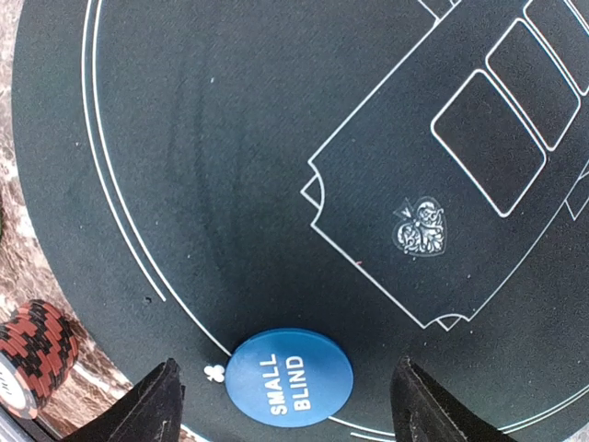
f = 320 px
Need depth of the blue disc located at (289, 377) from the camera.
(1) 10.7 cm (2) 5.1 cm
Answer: 1
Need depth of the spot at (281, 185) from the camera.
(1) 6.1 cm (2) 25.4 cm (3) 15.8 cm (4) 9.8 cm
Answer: 4
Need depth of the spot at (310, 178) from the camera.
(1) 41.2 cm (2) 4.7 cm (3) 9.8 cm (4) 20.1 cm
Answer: 3
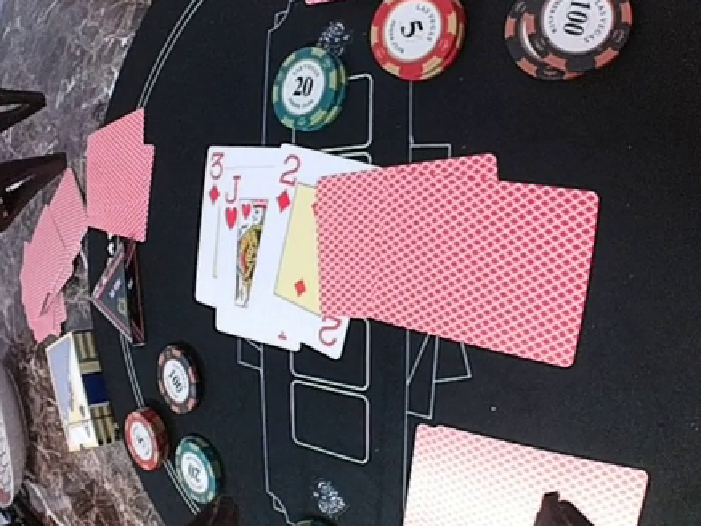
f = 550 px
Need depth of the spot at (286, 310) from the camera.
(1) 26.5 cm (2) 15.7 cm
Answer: 1
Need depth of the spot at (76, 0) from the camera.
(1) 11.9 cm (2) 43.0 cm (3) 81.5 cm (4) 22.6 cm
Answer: 2
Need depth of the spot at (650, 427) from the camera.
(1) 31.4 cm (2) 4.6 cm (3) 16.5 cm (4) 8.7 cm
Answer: 3
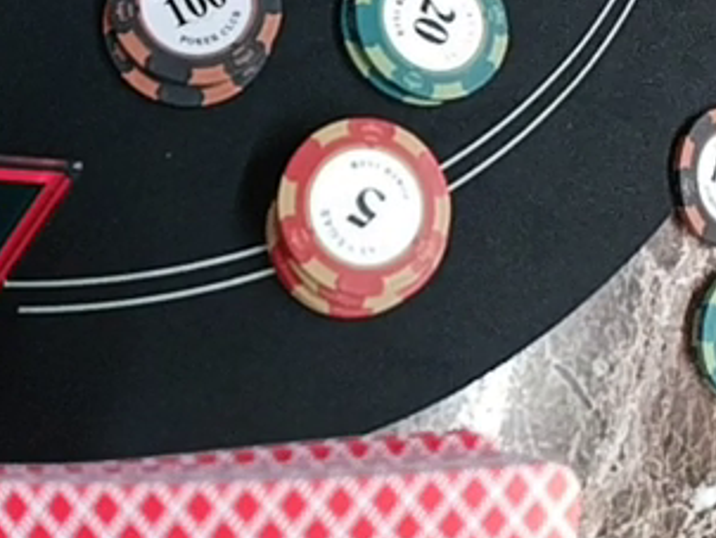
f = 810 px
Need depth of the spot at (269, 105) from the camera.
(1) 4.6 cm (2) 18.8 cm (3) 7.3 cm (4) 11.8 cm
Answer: 2
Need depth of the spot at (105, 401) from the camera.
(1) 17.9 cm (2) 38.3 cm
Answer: 1
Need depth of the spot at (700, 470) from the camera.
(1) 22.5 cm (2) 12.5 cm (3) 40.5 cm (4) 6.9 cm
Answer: 1
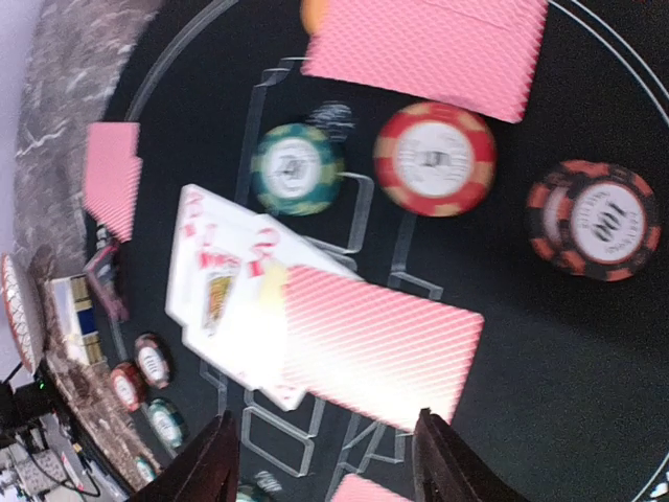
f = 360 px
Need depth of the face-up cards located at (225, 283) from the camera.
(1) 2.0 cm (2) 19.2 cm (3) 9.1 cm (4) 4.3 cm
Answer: 2
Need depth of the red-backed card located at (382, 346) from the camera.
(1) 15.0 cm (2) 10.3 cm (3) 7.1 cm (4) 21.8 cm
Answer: 1
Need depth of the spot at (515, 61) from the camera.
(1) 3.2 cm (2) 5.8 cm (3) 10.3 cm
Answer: 3
